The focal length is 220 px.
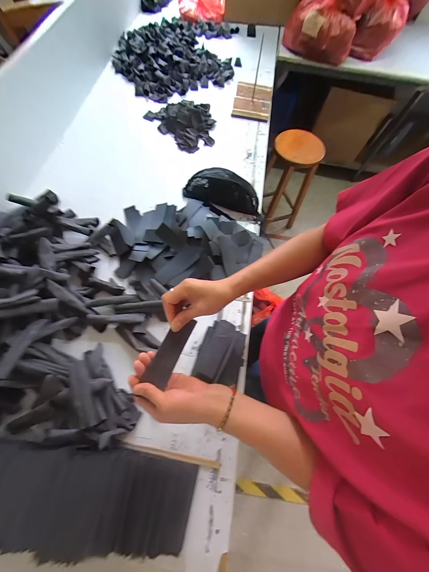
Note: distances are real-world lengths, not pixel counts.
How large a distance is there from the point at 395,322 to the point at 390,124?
2149 millimetres

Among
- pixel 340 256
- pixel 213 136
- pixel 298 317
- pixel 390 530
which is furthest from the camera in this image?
pixel 213 136

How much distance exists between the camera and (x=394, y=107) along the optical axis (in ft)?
4.79

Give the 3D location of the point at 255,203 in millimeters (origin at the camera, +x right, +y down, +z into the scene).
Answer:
(158, -316, 840)

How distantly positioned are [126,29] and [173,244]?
56.76 inches

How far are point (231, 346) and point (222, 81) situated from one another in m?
1.36

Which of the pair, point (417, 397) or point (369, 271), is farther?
point (369, 271)

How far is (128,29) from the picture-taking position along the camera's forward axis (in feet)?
4.01

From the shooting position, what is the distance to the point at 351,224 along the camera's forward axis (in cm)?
32.3

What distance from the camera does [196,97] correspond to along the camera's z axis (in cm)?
111.7

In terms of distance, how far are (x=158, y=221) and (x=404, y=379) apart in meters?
0.76

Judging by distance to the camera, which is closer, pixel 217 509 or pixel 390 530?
pixel 390 530

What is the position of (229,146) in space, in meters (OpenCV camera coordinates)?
(0.070, -0.643, 1.010)

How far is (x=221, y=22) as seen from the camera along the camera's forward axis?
130.2cm

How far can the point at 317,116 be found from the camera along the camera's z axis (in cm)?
169.4

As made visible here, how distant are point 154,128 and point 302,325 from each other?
1.17 meters

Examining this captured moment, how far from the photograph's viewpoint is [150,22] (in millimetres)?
1263

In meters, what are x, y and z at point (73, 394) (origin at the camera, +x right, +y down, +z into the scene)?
(-0.327, 0.251, 0.507)

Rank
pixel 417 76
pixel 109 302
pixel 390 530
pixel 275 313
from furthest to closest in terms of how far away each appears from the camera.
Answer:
1. pixel 417 76
2. pixel 109 302
3. pixel 275 313
4. pixel 390 530

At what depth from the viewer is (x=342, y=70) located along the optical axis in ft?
4.42

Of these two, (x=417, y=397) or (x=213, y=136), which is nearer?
(x=417, y=397)

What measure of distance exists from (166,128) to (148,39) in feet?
2.20

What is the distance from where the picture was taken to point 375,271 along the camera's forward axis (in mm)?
239
